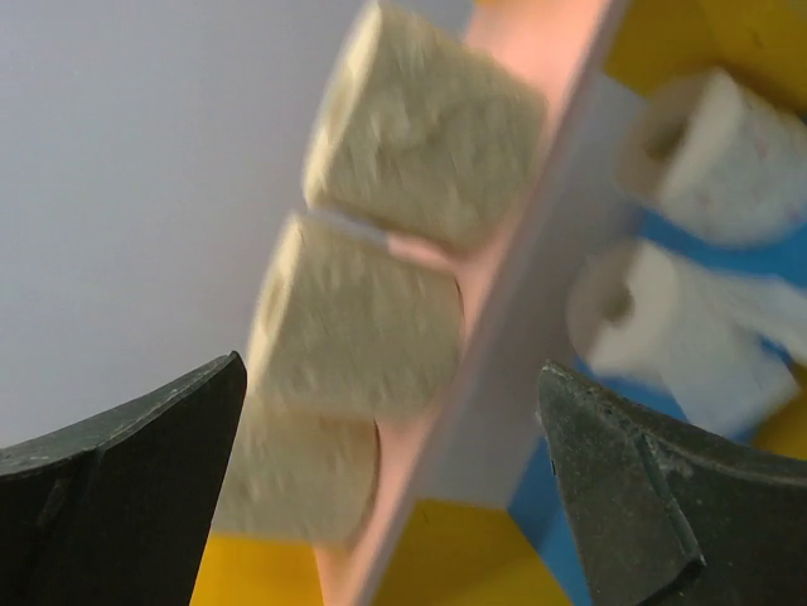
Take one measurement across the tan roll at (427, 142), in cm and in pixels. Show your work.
True size ≈ 10.4 cm
Opposite edges: (398, 230), (460, 43)
Size in pixels = √((460 - 398)² + (230 - 43)²) = 197 px
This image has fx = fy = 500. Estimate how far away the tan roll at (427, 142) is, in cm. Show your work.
Distance = focal length × true size / size in pixels = 500 × 10.4 / 197 = 26.4 cm
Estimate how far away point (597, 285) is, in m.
0.424
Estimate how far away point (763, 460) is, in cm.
7.3
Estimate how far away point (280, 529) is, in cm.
32.5
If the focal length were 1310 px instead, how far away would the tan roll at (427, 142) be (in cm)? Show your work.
Distance = focal length × true size / size in pixels = 1310 × 10.4 / 197 = 69.2 cm
